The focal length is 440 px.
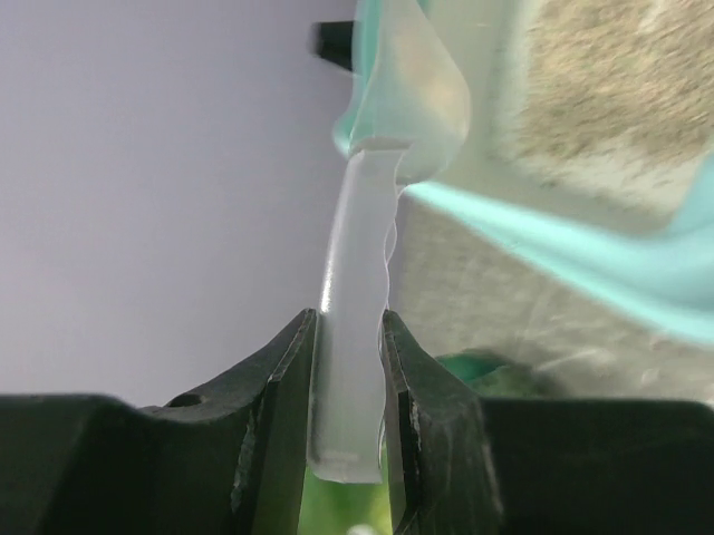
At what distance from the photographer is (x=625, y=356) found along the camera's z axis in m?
0.32

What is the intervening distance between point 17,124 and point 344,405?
759 mm

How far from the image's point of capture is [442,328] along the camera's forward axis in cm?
62.0

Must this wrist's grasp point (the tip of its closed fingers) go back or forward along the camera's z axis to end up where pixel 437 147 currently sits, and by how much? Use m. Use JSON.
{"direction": "forward", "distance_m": 0.036}

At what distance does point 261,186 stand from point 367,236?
0.63m

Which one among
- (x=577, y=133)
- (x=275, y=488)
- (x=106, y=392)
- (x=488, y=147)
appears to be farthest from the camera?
(x=106, y=392)

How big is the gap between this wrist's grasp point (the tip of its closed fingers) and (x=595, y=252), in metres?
0.13

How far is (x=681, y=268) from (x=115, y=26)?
0.79 meters

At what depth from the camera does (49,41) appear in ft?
2.08

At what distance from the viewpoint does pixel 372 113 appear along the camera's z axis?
0.18 meters

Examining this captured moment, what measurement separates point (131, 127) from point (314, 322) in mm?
695

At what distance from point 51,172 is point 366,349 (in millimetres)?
730

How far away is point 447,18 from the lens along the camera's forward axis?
1.591 ft

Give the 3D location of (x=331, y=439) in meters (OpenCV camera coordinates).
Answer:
(-0.010, 0.050, 0.126)

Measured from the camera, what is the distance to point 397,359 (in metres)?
0.10

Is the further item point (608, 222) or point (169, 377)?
point (169, 377)

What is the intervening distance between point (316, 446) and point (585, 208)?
31.9 centimetres

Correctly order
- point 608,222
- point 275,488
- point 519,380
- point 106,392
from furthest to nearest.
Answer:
point 106,392, point 519,380, point 608,222, point 275,488

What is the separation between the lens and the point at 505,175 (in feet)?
1.54

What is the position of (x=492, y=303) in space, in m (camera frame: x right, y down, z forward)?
(0.145, 0.044, 0.498)

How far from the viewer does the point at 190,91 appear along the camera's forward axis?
0.69 m

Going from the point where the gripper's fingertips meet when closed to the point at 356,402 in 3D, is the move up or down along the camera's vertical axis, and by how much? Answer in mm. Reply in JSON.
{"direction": "down", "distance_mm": 22}

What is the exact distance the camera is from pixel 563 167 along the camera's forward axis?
387mm

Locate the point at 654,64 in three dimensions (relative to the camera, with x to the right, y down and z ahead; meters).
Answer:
(0.202, -0.141, 0.302)

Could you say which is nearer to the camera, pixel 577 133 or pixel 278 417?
pixel 278 417

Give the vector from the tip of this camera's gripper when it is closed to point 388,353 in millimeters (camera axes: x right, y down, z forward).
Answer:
(11, 2, -47)
